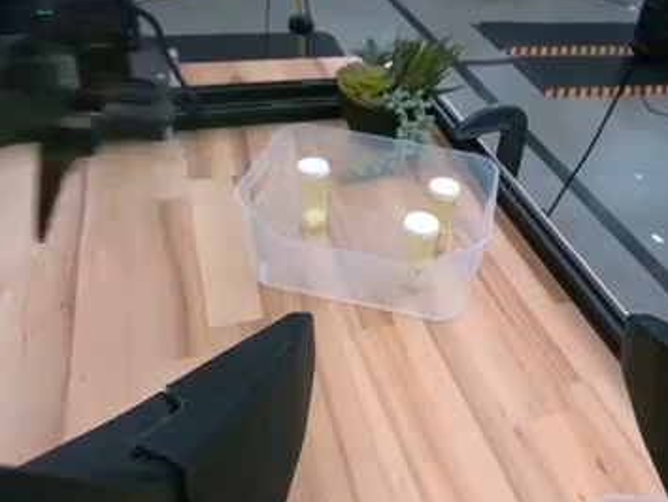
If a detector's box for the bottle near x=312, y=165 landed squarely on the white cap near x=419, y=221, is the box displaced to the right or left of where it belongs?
Right.
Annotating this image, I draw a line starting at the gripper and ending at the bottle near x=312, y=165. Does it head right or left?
Left.
